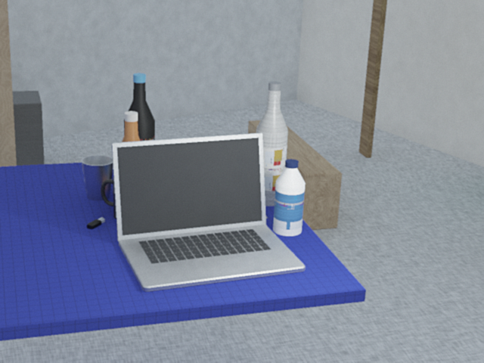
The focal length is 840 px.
The cup seen at column 97, row 175 is at a depth of 2.01 m.
The surface at column 214, row 257 is at a depth of 1.74 m.
The bottle seen at column 289, row 200 is at a depth of 1.86 m.
The laptop seen at column 196, row 212 is at a depth of 1.86 m.
